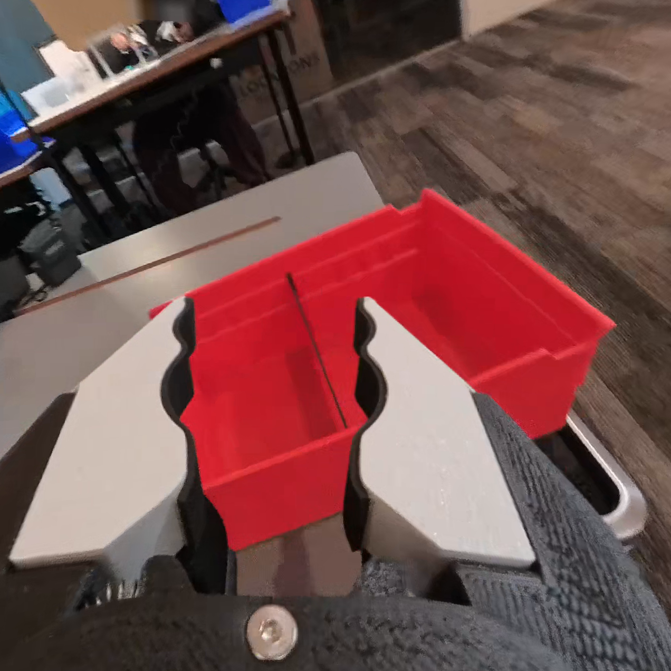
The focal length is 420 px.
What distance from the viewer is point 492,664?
0.050 m

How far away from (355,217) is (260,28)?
1.323 m

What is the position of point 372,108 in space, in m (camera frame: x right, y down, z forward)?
(0.234, -1.633, 3.146)

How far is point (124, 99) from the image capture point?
163.2 cm

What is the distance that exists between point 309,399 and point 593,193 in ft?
5.627

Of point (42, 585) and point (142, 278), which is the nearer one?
point (42, 585)

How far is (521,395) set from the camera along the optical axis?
259 millimetres

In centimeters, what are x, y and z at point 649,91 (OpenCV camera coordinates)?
(137.3, -109.4, 214.2)

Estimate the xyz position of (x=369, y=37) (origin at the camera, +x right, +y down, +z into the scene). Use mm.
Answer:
(240, -2435, 3560)

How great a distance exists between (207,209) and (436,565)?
0.825 meters

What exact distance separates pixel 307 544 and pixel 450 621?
0.884ft

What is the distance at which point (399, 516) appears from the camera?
6.9 cm

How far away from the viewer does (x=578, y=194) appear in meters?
1.720

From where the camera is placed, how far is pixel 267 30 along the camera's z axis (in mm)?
1704

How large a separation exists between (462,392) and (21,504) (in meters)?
0.086

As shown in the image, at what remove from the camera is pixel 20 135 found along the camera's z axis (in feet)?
5.157

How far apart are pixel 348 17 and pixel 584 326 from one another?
406.8cm

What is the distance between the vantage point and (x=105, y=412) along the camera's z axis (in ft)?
0.267

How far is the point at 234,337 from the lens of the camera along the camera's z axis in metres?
0.417

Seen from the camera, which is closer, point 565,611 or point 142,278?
point 565,611
